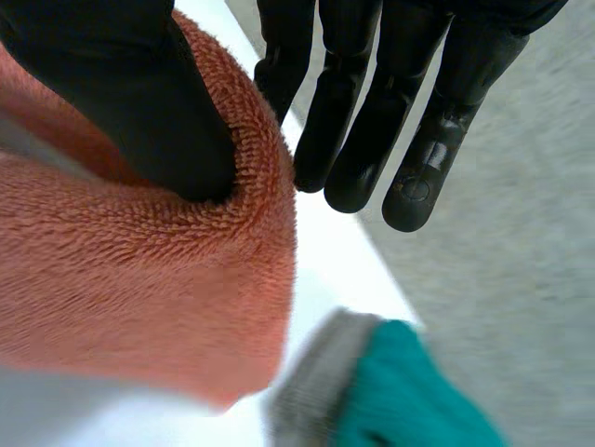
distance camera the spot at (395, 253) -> Roughly 67.4 cm from the viewpoint.
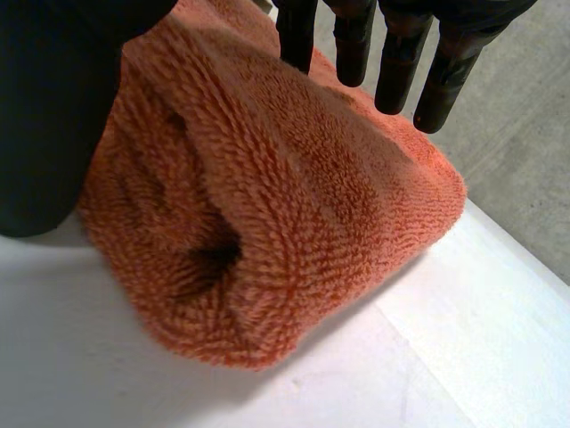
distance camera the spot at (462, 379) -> Roughly 14.7 cm from the viewpoint.
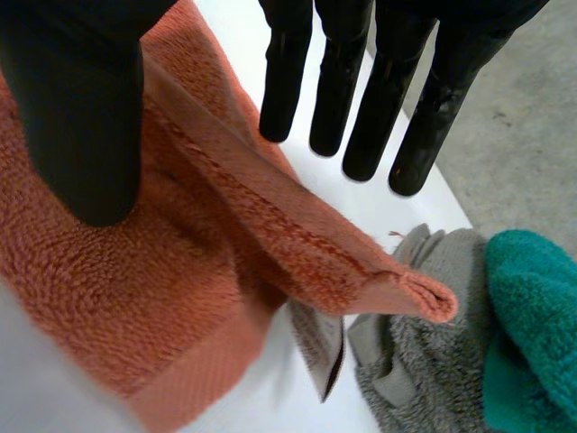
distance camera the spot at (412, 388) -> Roughly 17.2 cm from the viewpoint.
